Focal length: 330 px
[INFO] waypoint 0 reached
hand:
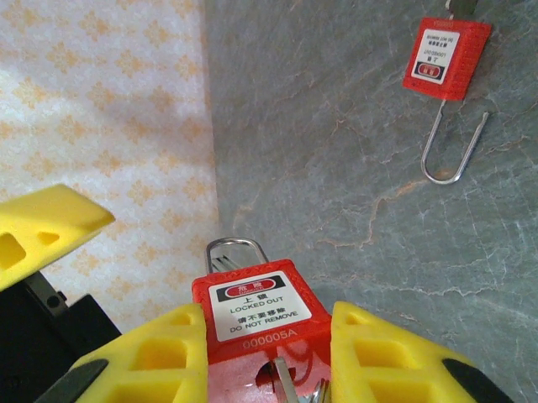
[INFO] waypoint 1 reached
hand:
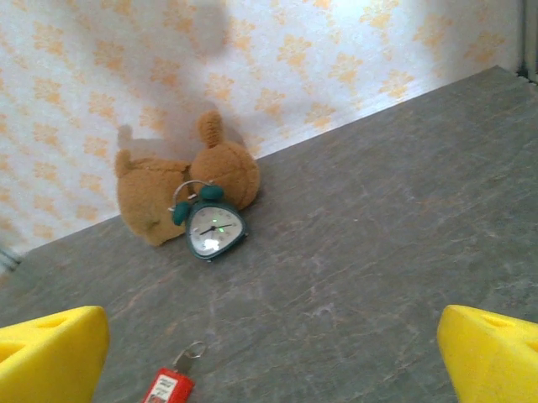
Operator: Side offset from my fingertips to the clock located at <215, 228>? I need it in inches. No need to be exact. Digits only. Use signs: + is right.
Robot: -3
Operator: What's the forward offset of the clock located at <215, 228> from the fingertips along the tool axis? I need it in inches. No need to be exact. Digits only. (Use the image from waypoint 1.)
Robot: 13
